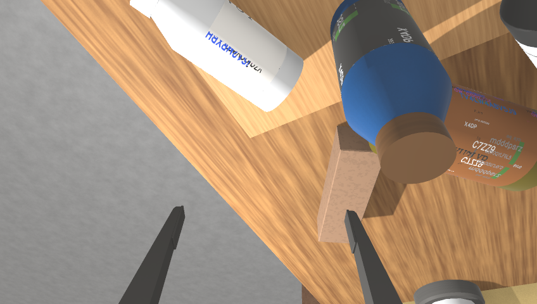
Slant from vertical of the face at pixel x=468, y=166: 81 degrees
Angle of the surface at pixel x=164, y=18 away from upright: 64 degrees
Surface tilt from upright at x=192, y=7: 44 degrees
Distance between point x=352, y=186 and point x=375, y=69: 6.6 inches
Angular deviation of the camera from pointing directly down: 43 degrees
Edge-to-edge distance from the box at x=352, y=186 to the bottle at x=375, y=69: 2.5 inches
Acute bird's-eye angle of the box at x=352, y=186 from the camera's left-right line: 88 degrees
